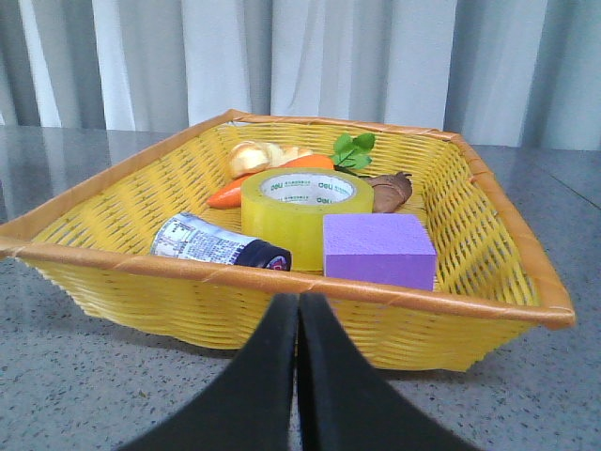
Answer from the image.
<question>Measure the surface at (386, 367) to the silvery can located at (218, 246), straight line. Not visible? Then just say 'missing'.</question>
<answer>Close to 120 mm.</answer>
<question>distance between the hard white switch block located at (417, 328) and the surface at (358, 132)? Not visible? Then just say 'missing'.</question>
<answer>missing</answer>
<question>At what distance from the camera does the purple block appear? Not visible? Then just say 'missing'.</question>
<answer>About 258 mm from the camera.</answer>
<question>Does this frame include the basket?</question>
<answer>Yes</answer>
